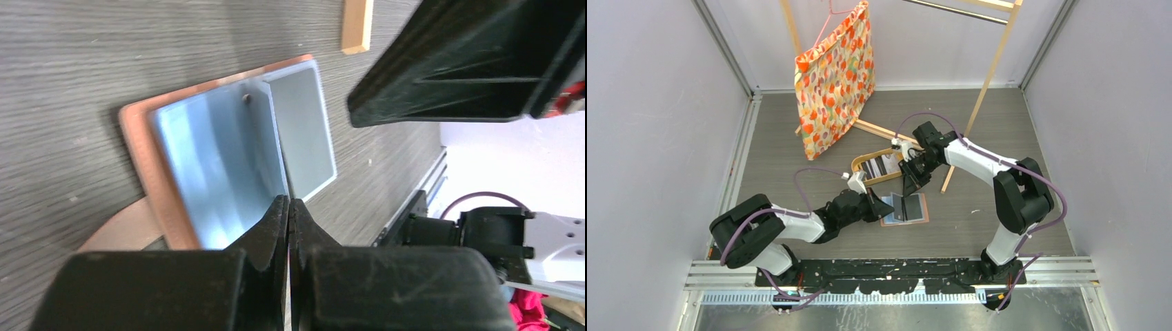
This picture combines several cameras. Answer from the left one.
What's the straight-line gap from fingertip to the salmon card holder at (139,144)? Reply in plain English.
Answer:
I'd put it at 7.3 centimeters.
